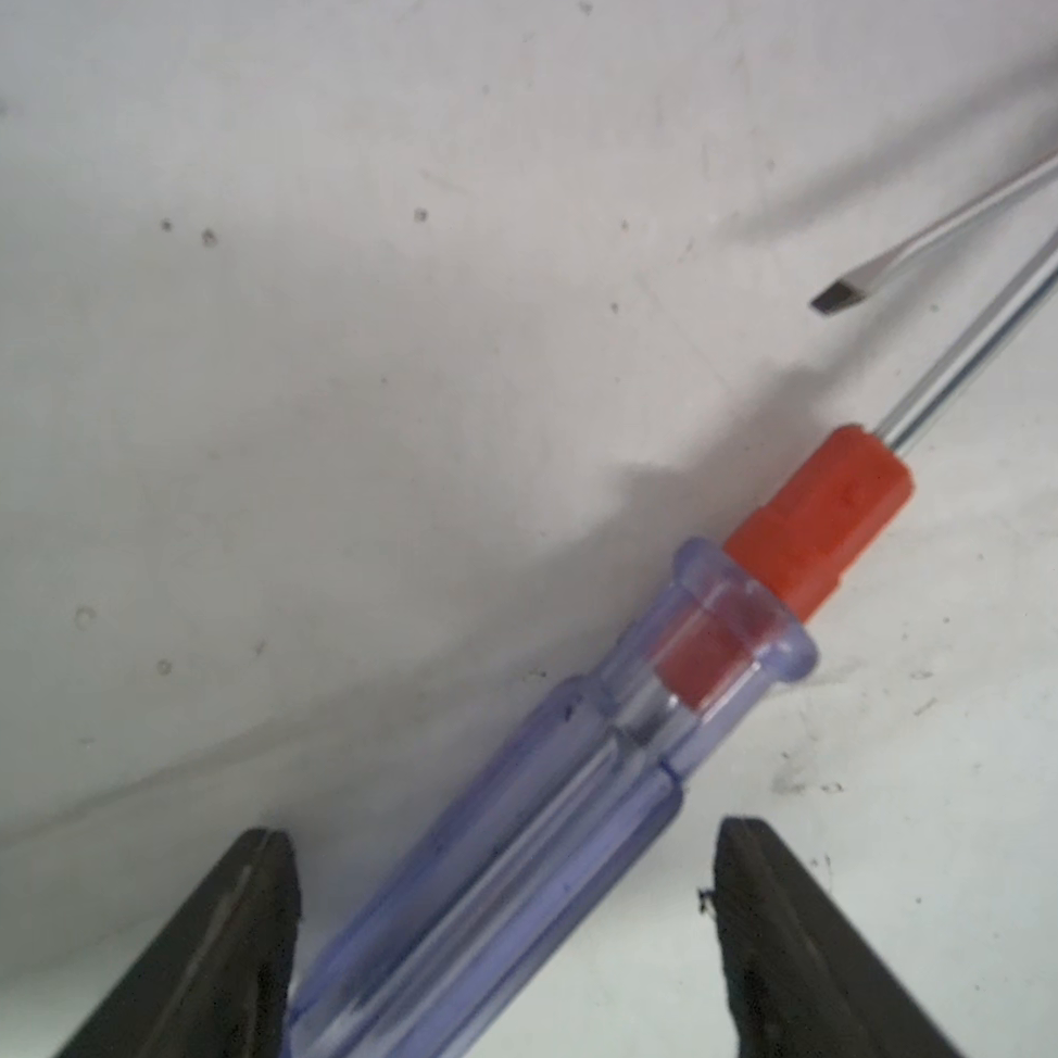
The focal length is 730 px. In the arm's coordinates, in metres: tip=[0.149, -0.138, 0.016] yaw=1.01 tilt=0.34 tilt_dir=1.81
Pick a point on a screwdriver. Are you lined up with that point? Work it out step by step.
Screwdriver: at (546, 829)
Going straight down, the gripper lands at: (479, 848)
Gap right in the image ≈ 0.005 m
Gap up in the image ≈ 0.009 m
Image right, in the arm's axes = (cos(yaw), sin(yaw)) = (cos(1.01), sin(1.01)) = (0.532, 0.847)
Image up, in the arm's axes = (-sin(yaw), cos(yaw)) = (-0.847, 0.532)
Move = gap right × image right + gap up × image up = 0.005 × (0.532, 0.847) + 0.009 × (-0.847, 0.532) = (-0.005, 0.009) m
Target = tip + move = (0.149, -0.138) + (-0.005, 0.009) = (0.144, -0.129) m
Distance to move = √((-0.005)² + 0.009²) = 0.010 m
Lined up (within 0.02 m)? 0.010 < 0.02, so yes
